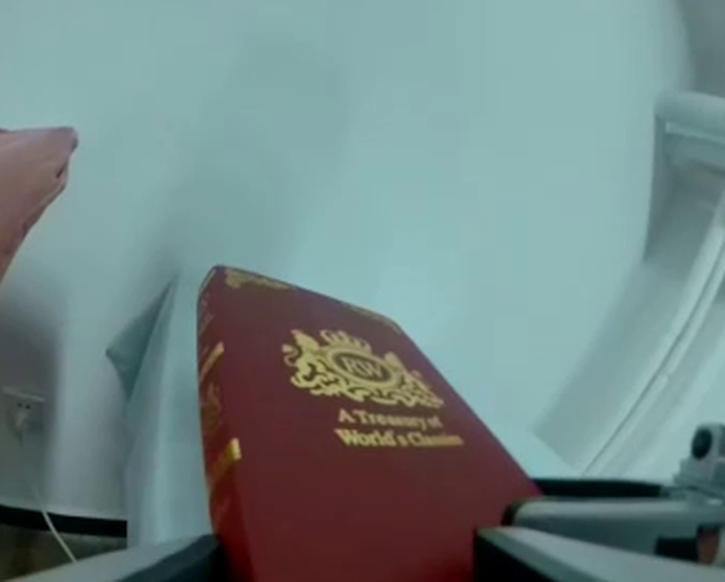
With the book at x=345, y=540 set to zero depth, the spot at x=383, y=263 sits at 24 inches.
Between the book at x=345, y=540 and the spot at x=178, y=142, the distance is 22 inches.
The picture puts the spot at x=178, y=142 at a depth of 18 inches.
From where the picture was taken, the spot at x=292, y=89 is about 20 inches away.
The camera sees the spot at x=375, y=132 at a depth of 23 inches.
